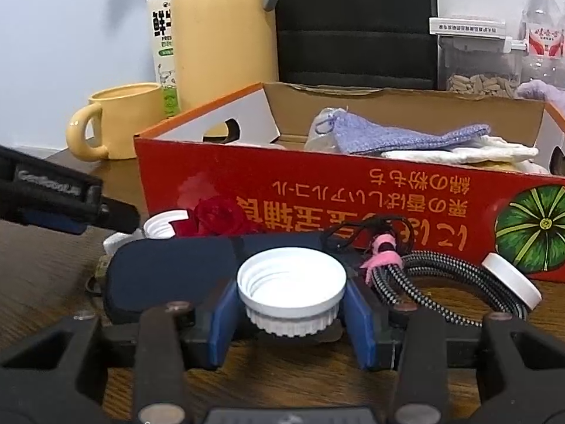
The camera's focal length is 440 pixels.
### Would a 0.08m slot accommodate the white ribbed bottle cap near x=292, y=289 widthwise?
yes

### Estimate how far from the lens the red box near x=540, y=221 is. (Unit: metres)
about 0.224m

### dist the red box near x=540, y=221 to the white ribbed bottle cap near x=292, y=289, in metres?
about 0.170m

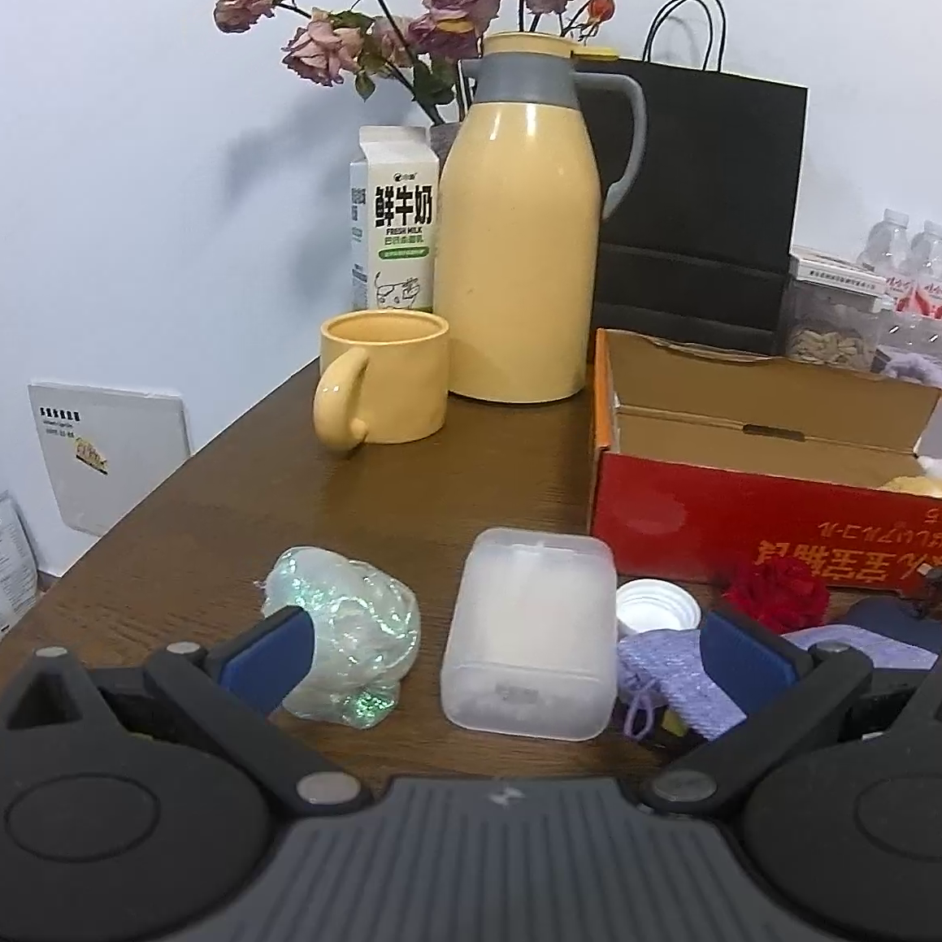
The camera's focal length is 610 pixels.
### Estimate how far from the lens the frosted plastic container near x=532, y=635 is. (Unit: metres)
about 0.218m

### dist the frosted plastic container near x=532, y=635 to the yellow mug near x=383, y=390, in metres?
about 0.244m

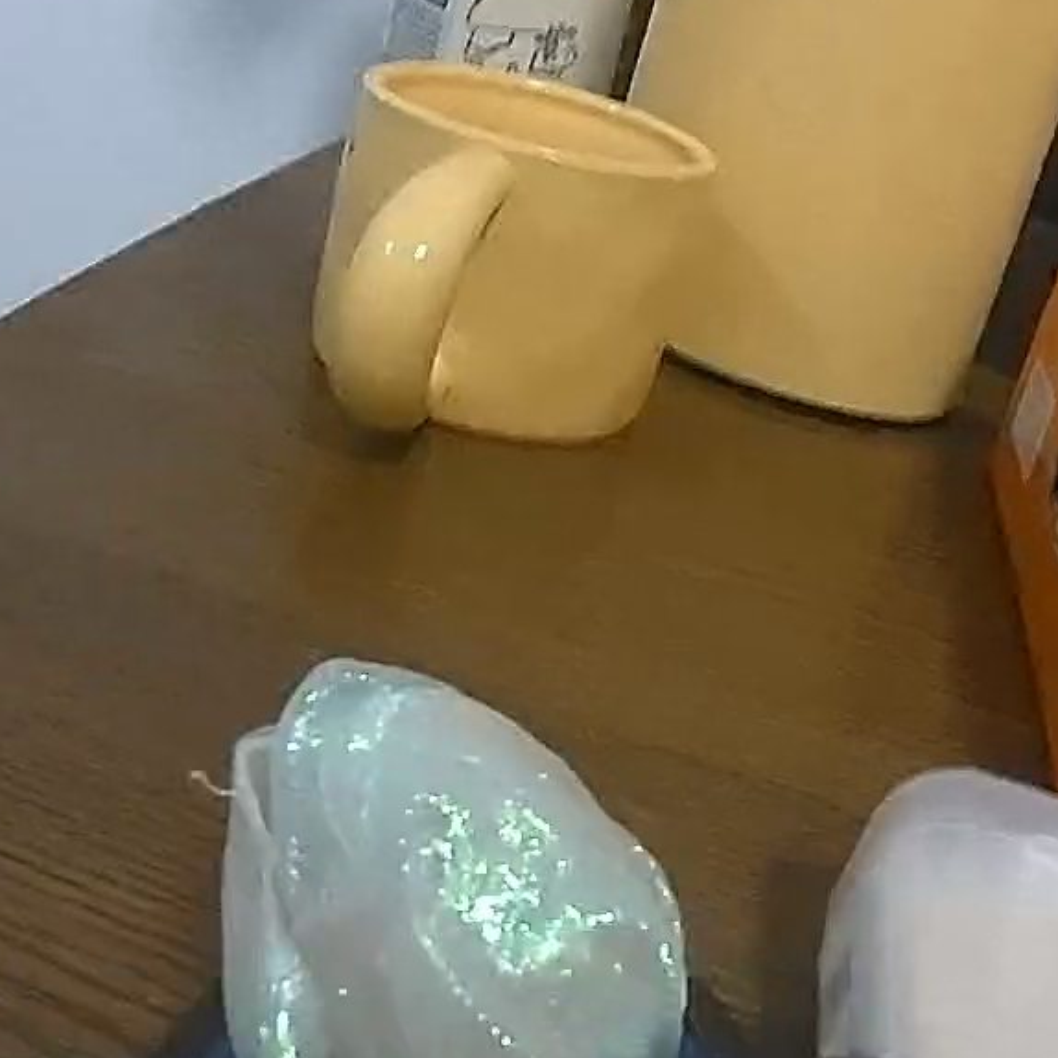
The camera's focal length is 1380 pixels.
### Estimate how far from the lens the yellow mug near x=507, y=222 is. (Unit: metres)
about 0.312m

### dist the yellow mug near x=507, y=222 to the frosted plastic container near x=1020, y=944, in metres?
about 0.213m

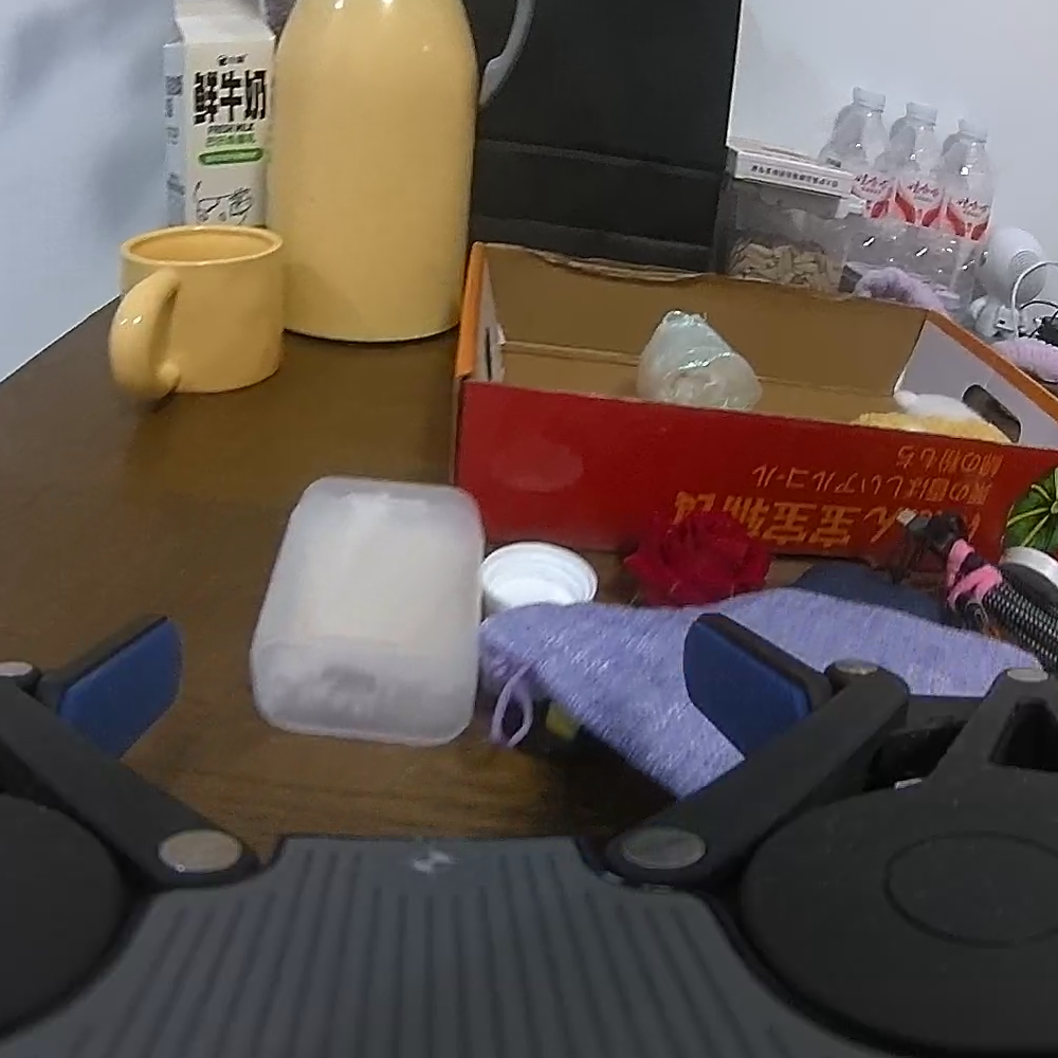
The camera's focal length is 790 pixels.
### Estimate how far from the lens the red flower near x=706, y=558 is. (Unit: metres)
about 0.268m

### dist the red box near x=565, y=457 to the yellow mug near x=201, y=313, in metres?
about 0.222m

